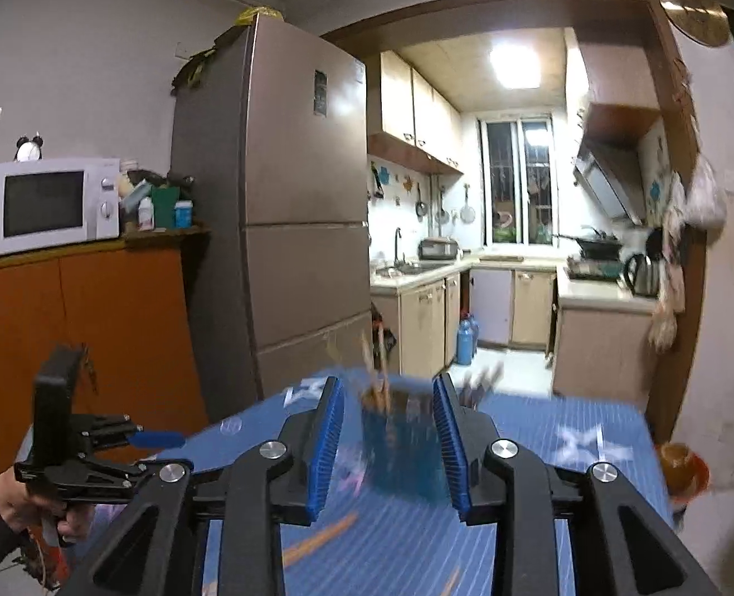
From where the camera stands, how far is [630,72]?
928 millimetres

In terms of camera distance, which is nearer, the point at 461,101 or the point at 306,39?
the point at 306,39

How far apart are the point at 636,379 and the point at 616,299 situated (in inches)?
15.60

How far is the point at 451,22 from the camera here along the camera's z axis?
1162 mm

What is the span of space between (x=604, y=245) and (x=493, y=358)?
1.40 meters

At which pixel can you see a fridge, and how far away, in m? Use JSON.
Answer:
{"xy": [288, 216], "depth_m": 0.987}

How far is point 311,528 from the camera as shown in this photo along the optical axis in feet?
1.16

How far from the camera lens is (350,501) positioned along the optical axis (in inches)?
16.06

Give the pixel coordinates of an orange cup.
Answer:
(681, 467)

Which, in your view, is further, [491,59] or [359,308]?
[491,59]

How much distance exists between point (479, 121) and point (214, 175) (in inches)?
119.18

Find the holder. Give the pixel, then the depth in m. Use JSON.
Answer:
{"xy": [402, 444], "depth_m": 0.391}

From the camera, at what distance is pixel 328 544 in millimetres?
329

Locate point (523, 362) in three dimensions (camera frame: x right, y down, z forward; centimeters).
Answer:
(128.0, 54.1, 259.7)

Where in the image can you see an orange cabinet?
(71,338)

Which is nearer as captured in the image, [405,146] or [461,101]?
[405,146]

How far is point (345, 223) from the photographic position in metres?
1.21

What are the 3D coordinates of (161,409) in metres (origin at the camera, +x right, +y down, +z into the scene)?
(-0.658, 0.352, 0.912)

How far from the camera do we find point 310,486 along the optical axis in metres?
0.07

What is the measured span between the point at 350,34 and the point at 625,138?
1621 mm

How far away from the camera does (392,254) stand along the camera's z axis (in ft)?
9.11
